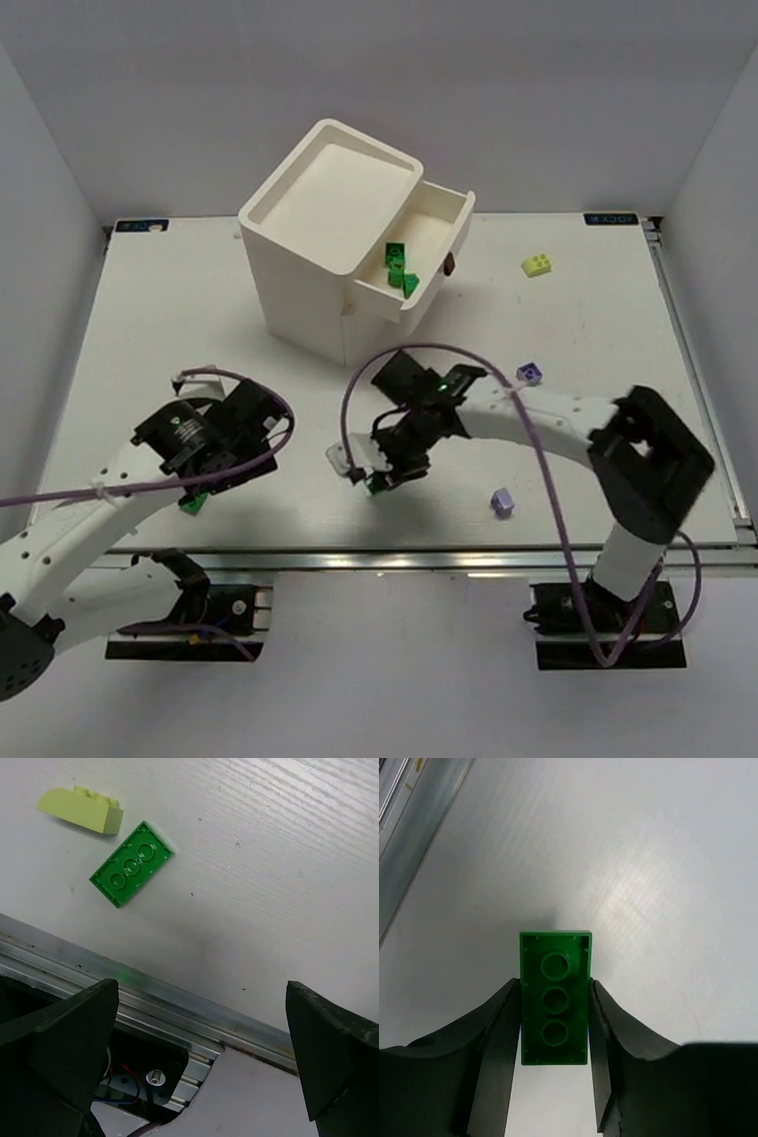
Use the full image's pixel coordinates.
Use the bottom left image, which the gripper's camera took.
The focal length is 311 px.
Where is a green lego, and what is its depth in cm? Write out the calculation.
Location: (132, 874)
Edge pixels: (103, 893), (159, 836)
Size in the image = sqrt((159 - 103)**2 + (893 - 836)**2) = 80 px
True size ~ 6.4 cm
Distance = focal length * true size / size in the image = 311 * 6.4 / 80 = 24.9 cm
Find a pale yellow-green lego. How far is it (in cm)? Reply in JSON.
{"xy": [81, 810], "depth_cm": 20.7}
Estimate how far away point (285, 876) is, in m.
0.24
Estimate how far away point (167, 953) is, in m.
0.27
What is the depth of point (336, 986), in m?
0.27
